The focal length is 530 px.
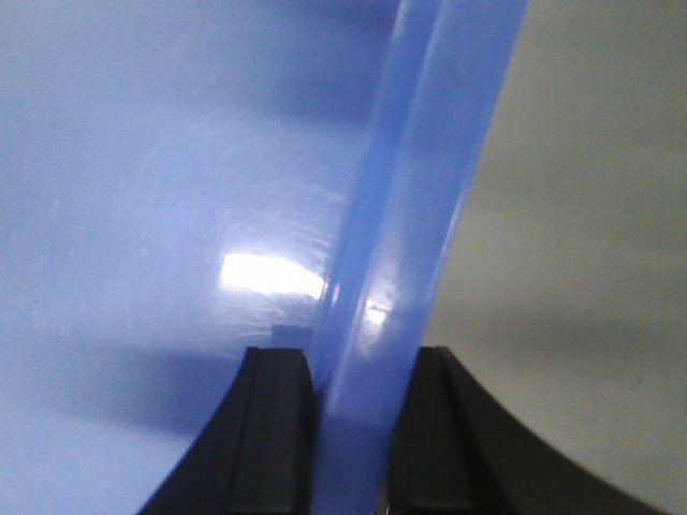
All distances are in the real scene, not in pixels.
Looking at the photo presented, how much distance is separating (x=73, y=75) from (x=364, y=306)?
0.11 m

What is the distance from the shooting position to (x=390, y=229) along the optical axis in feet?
0.30

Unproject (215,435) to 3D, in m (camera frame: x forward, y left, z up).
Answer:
(0.080, 0.019, -0.029)

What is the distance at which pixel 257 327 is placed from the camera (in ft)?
0.51

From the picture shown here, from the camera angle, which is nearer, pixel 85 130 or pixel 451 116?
pixel 451 116

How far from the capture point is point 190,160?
0.15 metres

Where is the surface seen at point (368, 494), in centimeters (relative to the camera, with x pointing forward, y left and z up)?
(9.3, -0.5, -4.4)

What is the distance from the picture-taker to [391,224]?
0.09 metres

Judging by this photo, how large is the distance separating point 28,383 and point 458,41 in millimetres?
147

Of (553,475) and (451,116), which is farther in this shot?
(451,116)

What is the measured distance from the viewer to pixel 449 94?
0.290 feet

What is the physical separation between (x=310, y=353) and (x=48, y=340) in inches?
2.95

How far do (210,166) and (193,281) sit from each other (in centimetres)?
3.3

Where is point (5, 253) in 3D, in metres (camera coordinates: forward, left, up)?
(0.139, 0.087, -0.003)

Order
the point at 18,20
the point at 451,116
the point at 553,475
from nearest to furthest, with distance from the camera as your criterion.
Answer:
the point at 553,475 → the point at 451,116 → the point at 18,20

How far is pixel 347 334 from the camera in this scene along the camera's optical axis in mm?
96

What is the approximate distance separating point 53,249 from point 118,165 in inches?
1.18

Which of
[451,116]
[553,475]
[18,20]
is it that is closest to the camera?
[553,475]

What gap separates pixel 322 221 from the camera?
0.15 m

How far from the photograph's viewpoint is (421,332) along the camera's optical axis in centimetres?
9.2

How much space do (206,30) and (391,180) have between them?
0.268 ft

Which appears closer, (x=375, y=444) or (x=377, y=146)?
(x=375, y=444)

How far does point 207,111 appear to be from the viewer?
0.15 metres
